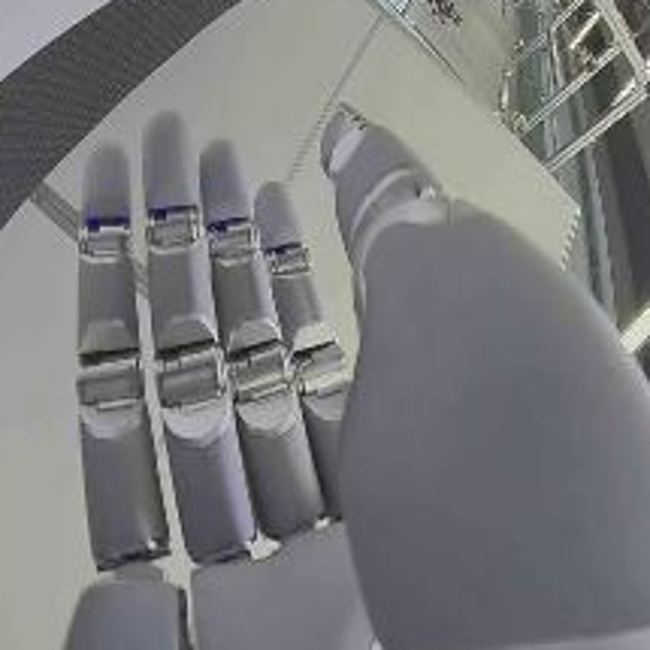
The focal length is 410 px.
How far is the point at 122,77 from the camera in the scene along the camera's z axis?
0.375m

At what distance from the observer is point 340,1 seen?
1271 millimetres

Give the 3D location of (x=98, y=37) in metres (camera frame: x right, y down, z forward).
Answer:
(-0.198, -0.183, 0.286)

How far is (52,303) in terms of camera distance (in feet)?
2.966

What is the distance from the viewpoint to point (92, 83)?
12.82 inches

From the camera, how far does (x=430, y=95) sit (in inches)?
53.53

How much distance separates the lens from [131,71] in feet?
1.270

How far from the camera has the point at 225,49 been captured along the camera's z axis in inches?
49.07

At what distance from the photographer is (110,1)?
0.266 m

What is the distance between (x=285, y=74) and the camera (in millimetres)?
1304
